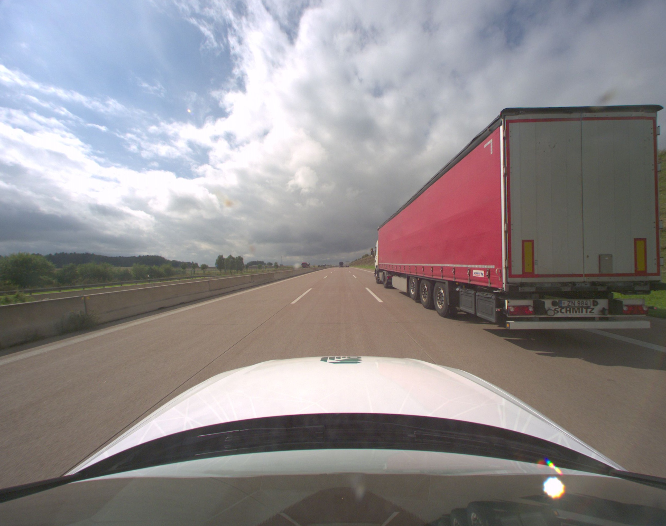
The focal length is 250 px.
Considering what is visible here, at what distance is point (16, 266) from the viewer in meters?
50.7

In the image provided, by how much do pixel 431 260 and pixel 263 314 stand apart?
541cm

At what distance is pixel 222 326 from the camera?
626 centimetres

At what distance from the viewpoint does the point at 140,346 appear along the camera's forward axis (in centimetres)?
479

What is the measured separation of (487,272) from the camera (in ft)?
15.3

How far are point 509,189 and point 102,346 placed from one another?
7844mm

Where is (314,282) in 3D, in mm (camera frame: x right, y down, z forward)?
(-1863, 1711, 20117)

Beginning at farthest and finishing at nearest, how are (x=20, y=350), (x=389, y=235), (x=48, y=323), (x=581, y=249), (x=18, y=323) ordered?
(x=389, y=235) → (x=48, y=323) → (x=18, y=323) → (x=20, y=350) → (x=581, y=249)

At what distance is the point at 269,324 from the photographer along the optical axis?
6370 millimetres

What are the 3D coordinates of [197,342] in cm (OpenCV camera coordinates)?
(-281, 160, 501)

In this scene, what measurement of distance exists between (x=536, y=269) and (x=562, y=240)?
504mm

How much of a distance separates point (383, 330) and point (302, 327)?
1939 mm

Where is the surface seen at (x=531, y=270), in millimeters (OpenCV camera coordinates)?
(2754, 119, 3541)

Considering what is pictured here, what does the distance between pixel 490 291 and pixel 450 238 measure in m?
1.70

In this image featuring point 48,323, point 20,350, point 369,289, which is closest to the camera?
point 20,350

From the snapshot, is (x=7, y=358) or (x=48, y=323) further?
(x=48, y=323)

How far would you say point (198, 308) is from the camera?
29.2 feet

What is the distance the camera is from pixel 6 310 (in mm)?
5033

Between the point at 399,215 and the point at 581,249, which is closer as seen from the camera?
the point at 581,249

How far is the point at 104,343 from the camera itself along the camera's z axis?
5079mm

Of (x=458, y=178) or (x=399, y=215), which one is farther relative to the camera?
(x=399, y=215)

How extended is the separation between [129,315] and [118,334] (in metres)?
2.44

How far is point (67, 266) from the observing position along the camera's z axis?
6437cm
